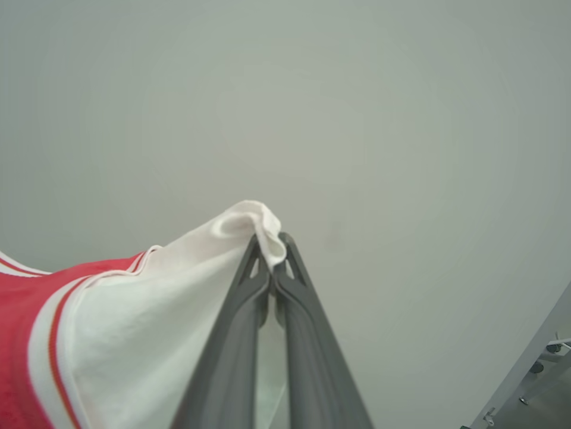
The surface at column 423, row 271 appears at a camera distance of 50.1 cm.
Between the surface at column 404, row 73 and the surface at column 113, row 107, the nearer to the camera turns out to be the surface at column 404, row 73.
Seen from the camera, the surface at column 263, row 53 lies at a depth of 43.9 cm.
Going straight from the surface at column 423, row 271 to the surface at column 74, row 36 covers 72.2 cm.
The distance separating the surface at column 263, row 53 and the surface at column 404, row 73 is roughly 20.6 cm.
